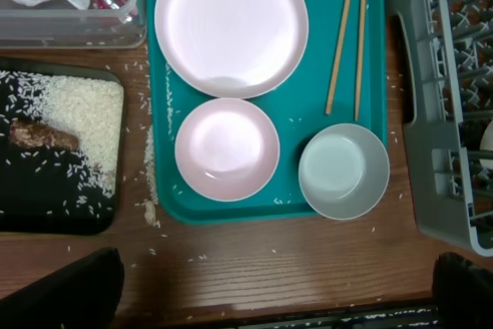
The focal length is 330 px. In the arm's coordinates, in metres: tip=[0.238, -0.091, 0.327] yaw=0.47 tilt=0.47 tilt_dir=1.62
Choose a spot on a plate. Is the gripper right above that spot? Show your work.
Plate: pixel (230, 16)
Spot straight below the gripper: (226, 167)
Offset right in the image ≈ 0.003 m
Offset up in the image ≈ 0.190 m
Image right, in the arm's axes = (cos(yaw), sin(yaw)) = (cos(0.47), sin(0.47)) = (0.892, 0.453)
Image up, in the arm's axes = (-sin(yaw), cos(yaw)) = (-0.453, 0.892)
Move = offset right × image right + offset up × image up = 0.003 × (0.892, 0.453) + 0.190 × (-0.453, 0.892) = (-0.083, 0.171) m
Goal = tip + move = (0.238, -0.091) + (-0.083, 0.171) = (0.155, 0.080) m
Length of the move = √((-0.083)² + 0.171²) = 0.190 m
Lined up (within 0.02 m)? 0.190 ≥ 0.02, so no
